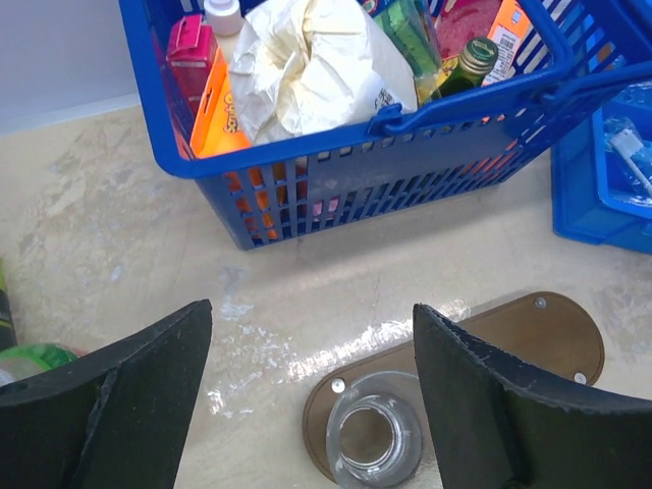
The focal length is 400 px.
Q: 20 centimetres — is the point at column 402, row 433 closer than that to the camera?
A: no
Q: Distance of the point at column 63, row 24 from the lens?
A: roughly 39.9 centimetres
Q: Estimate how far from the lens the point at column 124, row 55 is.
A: roughly 44.6 centimetres
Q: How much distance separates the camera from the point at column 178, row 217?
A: roughly 42.5 centimetres
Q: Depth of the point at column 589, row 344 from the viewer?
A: roughly 38.9 centimetres
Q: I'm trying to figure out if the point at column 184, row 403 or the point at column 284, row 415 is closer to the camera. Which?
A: the point at column 184, row 403
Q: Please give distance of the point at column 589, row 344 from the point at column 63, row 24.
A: roughly 61.8 centimetres
